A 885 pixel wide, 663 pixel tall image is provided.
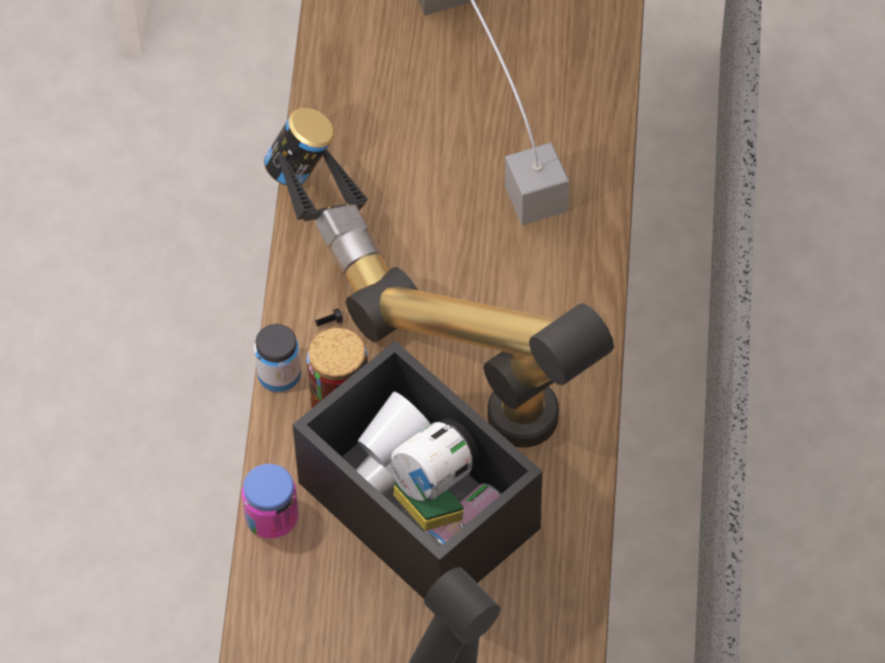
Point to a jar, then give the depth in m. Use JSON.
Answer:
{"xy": [277, 357], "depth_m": 4.855}

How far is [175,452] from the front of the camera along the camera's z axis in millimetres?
5814

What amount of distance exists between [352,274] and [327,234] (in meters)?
0.08

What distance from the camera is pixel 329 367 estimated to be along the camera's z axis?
4.79m

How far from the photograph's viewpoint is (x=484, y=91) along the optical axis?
522.0 centimetres

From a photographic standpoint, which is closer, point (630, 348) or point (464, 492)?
point (464, 492)

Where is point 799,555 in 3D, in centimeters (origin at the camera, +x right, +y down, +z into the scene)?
(61.0, 38.3, 569.3)

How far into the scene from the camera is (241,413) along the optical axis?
230.47 inches

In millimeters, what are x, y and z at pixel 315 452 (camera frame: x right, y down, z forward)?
(-179, 171, 4712)

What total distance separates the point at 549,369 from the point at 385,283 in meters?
0.44

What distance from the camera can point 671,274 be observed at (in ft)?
19.67

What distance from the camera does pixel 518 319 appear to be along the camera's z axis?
182.89 inches

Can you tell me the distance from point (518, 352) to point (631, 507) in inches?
45.30

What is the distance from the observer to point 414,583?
4743 millimetres

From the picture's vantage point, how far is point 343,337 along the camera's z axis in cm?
481.3

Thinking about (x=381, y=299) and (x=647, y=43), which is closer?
(x=381, y=299)

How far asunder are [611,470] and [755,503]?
0.94m
